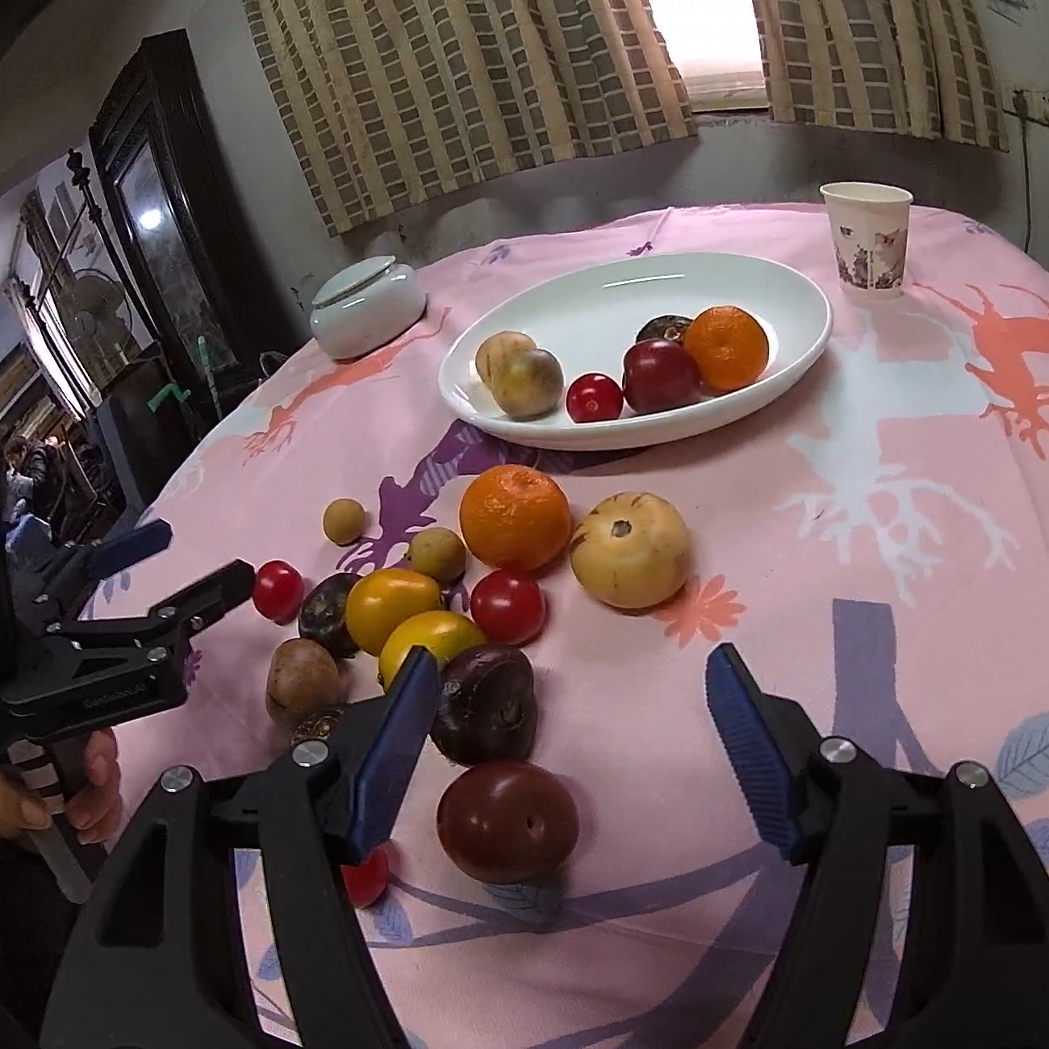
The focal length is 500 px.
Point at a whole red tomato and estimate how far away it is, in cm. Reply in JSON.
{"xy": [507, 606], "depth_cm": 18.4}
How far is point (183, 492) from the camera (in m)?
0.399
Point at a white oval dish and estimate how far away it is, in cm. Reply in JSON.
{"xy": [588, 315], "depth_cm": 37.1}
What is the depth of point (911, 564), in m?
0.160
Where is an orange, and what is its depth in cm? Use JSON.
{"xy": [516, 522], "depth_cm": 19.3}
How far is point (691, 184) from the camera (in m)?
0.827
